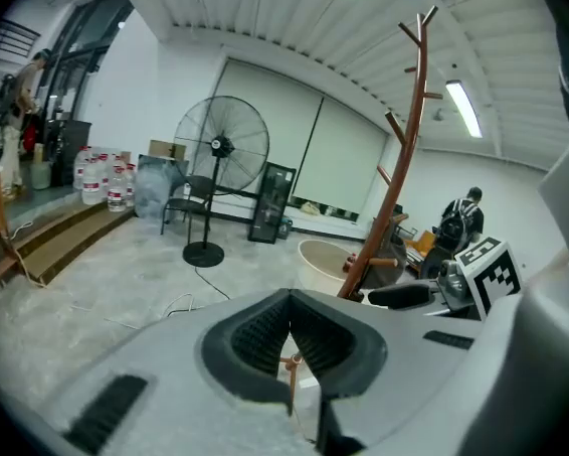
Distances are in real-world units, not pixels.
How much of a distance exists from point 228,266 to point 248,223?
1.187 meters

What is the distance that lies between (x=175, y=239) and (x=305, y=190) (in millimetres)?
2194

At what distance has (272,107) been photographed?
2022 mm

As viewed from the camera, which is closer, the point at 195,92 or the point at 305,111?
the point at 195,92

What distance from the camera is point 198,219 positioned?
2105 millimetres

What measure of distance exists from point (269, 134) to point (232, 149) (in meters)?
1.471

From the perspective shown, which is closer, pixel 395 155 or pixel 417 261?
pixel 417 261

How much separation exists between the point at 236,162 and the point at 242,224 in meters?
1.412

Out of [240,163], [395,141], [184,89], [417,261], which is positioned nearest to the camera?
[240,163]

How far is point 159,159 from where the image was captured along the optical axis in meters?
1.351

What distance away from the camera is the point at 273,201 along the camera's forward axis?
6.140 ft

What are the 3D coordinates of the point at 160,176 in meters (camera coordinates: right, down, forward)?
(-1.466, -0.573, 1.424)

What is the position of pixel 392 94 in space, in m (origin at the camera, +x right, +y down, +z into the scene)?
(1.846, -2.234, 1.641)

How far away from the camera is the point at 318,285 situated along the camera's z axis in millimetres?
1058

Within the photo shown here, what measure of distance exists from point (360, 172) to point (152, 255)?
358.1cm

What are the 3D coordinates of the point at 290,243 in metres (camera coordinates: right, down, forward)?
(0.083, 0.232, 2.297)

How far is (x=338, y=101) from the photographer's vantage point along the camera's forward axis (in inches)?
83.69

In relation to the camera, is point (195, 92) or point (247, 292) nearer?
point (247, 292)

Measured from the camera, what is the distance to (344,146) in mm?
2545

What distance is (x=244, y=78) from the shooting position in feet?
5.605

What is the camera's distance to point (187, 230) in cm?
173.3

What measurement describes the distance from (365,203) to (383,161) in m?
1.041

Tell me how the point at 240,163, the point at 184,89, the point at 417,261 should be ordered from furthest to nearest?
the point at 417,261 → the point at 184,89 → the point at 240,163
